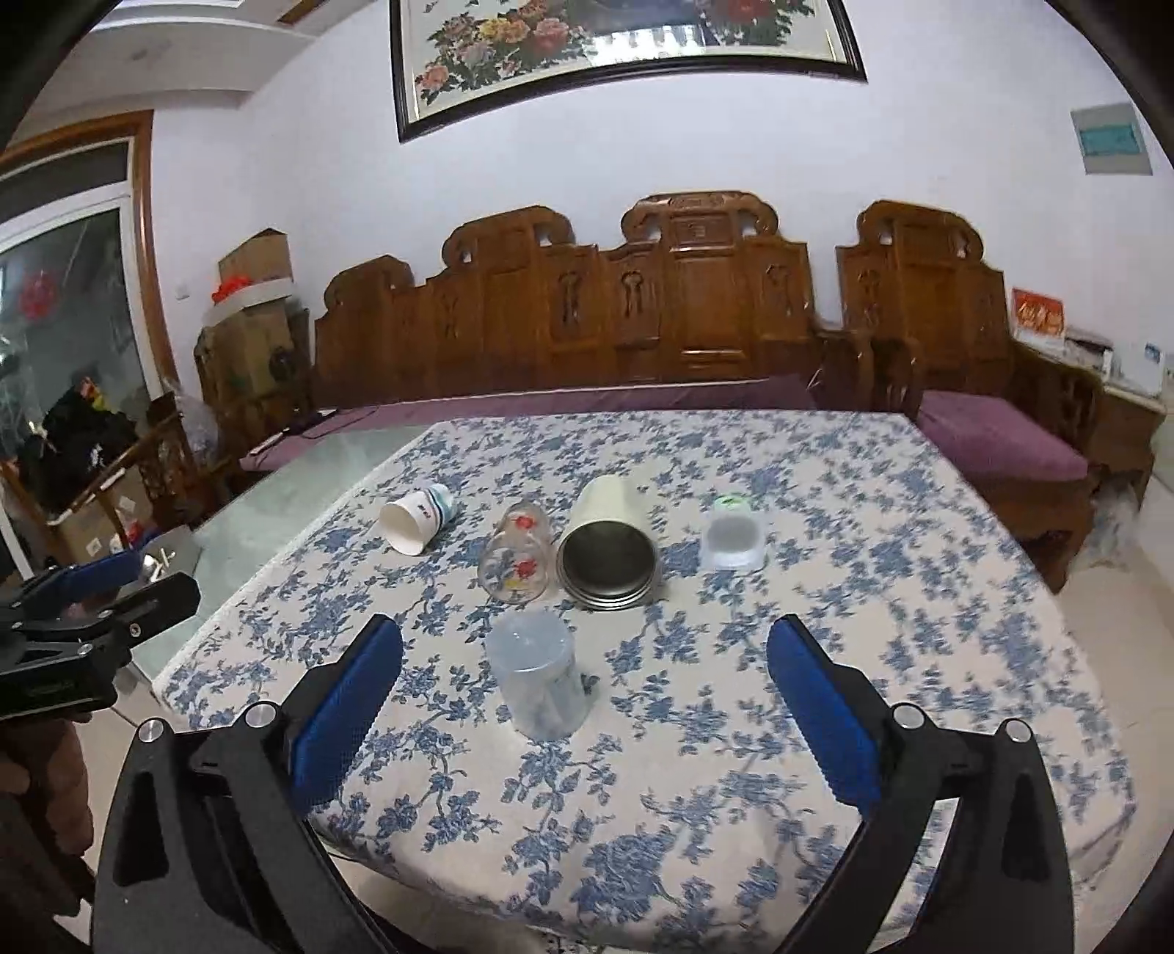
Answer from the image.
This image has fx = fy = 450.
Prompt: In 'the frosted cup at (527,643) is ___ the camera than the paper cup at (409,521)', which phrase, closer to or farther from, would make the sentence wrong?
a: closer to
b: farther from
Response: b

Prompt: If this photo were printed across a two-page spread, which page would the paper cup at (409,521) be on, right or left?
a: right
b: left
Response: b

